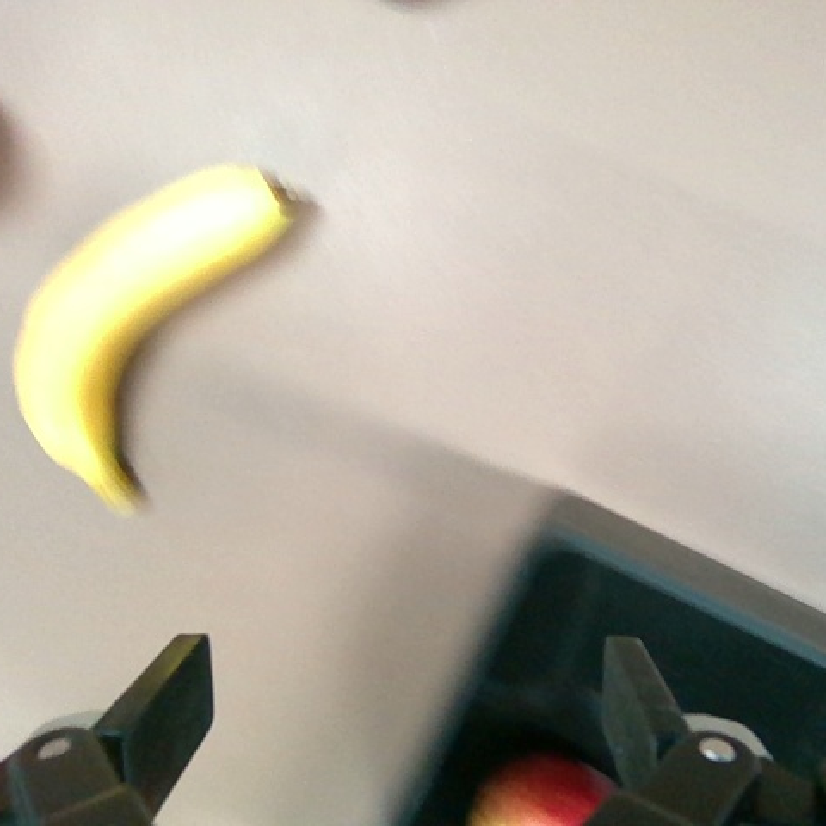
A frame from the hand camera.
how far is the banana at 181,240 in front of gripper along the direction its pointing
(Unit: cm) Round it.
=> Roughly 15 centimeters.
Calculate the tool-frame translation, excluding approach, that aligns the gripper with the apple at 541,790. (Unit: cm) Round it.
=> Right: 5 centimeters, down: 12 centimeters.
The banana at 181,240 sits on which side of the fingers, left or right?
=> Left.
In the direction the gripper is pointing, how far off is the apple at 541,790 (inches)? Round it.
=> Roughly 5 inches.
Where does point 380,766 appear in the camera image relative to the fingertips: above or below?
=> Below.
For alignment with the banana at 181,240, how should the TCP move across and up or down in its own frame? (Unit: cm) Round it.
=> Left: 11 centimeters, up: 13 centimeters.
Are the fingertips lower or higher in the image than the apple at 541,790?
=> Higher.
